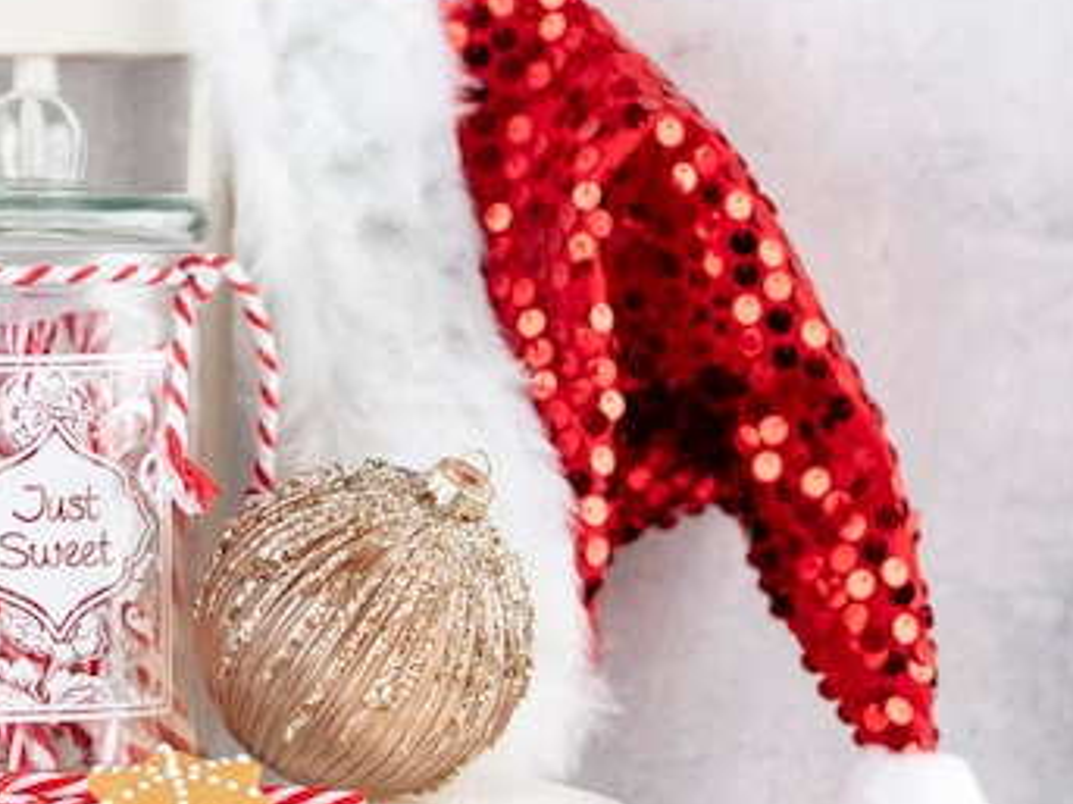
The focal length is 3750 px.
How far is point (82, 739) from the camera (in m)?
1.066
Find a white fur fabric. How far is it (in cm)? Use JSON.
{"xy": [376, 220], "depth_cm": 116.5}
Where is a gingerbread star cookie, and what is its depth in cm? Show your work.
Location: (179, 796)
Endpoints: (98, 799), (267, 796)
Apparent size = √((267 − 98)² + (799 − 796)²) = 169 px
Actual size ≈ 4.5 cm
Depth = focal length × actual size / apparent size = 3750 × 4.5 / 169 = 99.9 cm
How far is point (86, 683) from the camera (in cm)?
105.9
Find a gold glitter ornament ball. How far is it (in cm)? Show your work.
Location: (367, 627)
Endpoints: (239, 739), (492, 498)
Apparent size = √((492 − 239)² + (739 − 498)²) = 349 px
Actual size ≈ 9.8 cm
Depth = focal length × actual size / apparent size = 3750 × 9.8 / 349 = 105.3 cm
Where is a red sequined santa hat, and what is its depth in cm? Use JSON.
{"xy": [561, 308], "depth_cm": 115.2}
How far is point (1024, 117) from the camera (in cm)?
128.1
